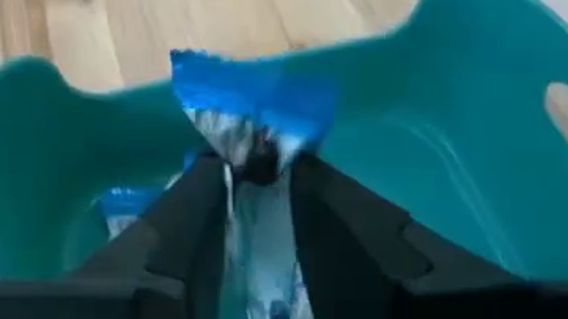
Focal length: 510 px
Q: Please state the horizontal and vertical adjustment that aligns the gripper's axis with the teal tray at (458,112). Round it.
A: Right by 0.09 m, down by 0.03 m.
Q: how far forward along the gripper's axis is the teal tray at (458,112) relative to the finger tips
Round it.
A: Approx. 0.10 m.
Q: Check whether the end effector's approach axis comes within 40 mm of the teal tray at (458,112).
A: No.
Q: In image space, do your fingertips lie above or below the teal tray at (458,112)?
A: Below.
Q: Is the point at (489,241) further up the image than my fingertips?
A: No.
